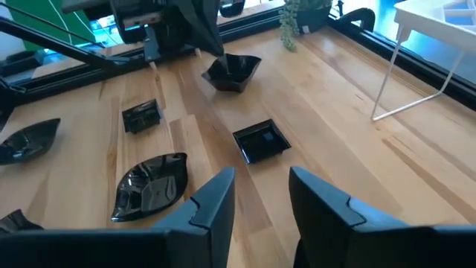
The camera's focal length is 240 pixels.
1. Does the small square plate near x=262, y=141 measure wider than 0.026 m? True or false?
true
2. Someone wants to drag the small glossy black wavy-edged dish near x=152, y=184 to the small square plate near x=262, y=141. Do they drag it right or left in the picture?
right
3. quick one: does the small black wavy-edged plate near x=228, y=79 move right or left to get to the small glossy black wavy-edged dish near x=152, y=184?
left
4. Hey, can you tell me if the small glossy black wavy-edged dish near x=152, y=184 is narrower than 0.2 m? True or false?
true
5. i need to know: does the small glossy black wavy-edged dish near x=152, y=184 go farther from the camera or closer to the camera when it's moved to the small black wavy-edged plate near x=228, y=79?
farther
6. Looking from the small black wavy-edged plate near x=228, y=79 in the image, is the small square plate near x=262, y=141 up or down?
down
7. Toward the small glossy black wavy-edged dish near x=152, y=184, does the small black wavy-edged plate near x=228, y=79 need to move up or down in the image?
down
